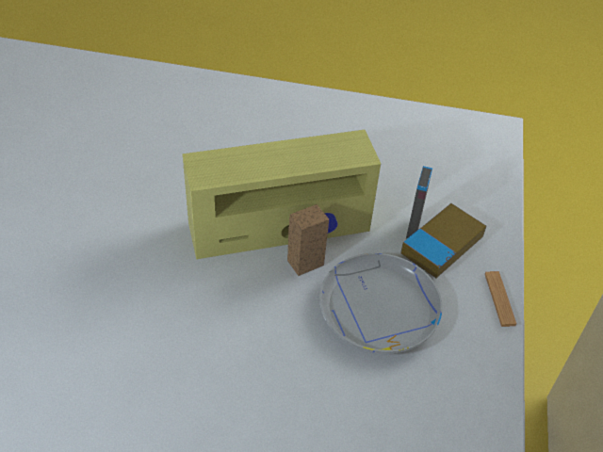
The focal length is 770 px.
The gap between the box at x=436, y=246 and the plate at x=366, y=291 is 1.3 cm.
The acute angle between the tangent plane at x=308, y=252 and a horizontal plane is 90 deg.
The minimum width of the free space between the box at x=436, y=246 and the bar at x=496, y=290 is 3.4 cm.
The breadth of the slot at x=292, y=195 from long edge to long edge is 3.4 cm.
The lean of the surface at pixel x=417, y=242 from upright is 90 deg.
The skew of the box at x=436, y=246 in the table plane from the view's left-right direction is 46 deg.
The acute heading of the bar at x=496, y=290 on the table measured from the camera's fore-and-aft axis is 8 deg.
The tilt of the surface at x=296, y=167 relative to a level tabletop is 0 deg.
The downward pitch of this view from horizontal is 47 deg.
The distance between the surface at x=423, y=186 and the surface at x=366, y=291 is 13.1 cm.
